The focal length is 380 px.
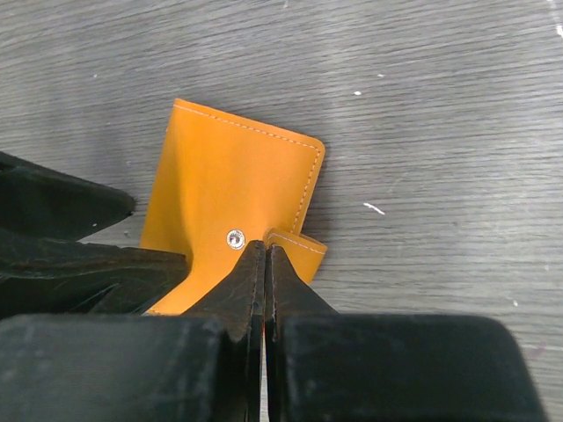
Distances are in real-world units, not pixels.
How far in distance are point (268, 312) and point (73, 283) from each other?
78mm

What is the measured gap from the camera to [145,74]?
0.625 feet

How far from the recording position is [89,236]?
0.688 feet

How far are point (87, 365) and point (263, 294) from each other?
6.6 cm

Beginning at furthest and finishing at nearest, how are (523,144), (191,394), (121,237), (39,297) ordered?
(121,237), (523,144), (39,297), (191,394)

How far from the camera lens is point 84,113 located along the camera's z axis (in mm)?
203

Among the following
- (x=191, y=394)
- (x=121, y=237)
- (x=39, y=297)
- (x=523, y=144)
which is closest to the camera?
(x=191, y=394)

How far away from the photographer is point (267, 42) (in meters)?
0.172

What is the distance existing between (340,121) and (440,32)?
5.2cm

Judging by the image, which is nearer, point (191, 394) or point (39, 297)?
point (191, 394)

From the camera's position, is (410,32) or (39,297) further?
(410,32)

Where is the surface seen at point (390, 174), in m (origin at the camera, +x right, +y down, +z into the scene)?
(0.047, -0.016, 0.166)

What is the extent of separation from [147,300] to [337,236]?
0.289 ft

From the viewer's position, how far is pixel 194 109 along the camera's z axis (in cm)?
17.2

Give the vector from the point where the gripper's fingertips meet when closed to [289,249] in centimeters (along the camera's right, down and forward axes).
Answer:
(0.9, -0.1, 1.0)

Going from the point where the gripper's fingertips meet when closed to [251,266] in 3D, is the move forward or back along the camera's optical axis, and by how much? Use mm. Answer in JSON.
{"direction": "back", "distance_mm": 33}

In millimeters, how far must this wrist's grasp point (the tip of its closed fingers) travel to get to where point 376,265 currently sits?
55

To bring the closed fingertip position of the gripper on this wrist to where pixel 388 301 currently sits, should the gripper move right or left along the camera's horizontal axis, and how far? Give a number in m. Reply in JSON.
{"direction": "right", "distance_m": 0.055}

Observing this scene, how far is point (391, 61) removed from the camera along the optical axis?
160 millimetres

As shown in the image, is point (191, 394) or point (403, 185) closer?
point (191, 394)

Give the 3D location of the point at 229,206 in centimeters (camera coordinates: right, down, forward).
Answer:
(-2.3, -0.2, 17.0)

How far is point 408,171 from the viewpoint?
0.164 metres

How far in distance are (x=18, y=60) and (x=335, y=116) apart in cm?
18.2

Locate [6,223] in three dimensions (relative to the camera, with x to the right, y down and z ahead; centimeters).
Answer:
(-11.6, 0.5, 15.7)

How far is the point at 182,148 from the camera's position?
0.175 m

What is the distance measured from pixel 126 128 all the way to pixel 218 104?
5.4 cm

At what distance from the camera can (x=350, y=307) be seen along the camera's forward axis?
179mm
